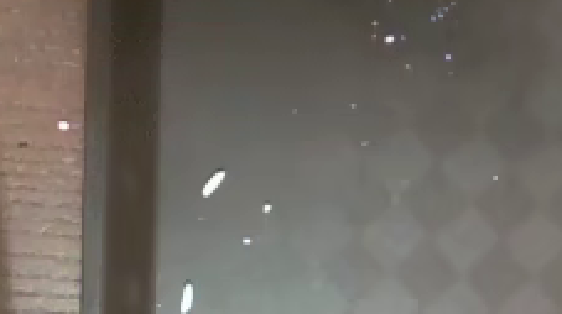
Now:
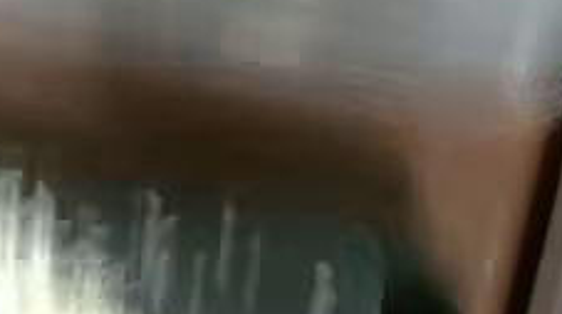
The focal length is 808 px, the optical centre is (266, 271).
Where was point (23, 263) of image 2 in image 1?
out of view
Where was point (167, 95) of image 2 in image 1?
out of view
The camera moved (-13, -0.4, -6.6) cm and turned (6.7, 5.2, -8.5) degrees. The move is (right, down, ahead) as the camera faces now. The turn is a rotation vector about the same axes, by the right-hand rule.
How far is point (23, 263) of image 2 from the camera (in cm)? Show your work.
In image 1: out of view, so can't triangulate
Depth by eye ≈ 22.5 cm
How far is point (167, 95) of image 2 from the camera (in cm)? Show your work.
In image 1: out of view, so can't triangulate
Depth by eye ≈ 22.8 cm
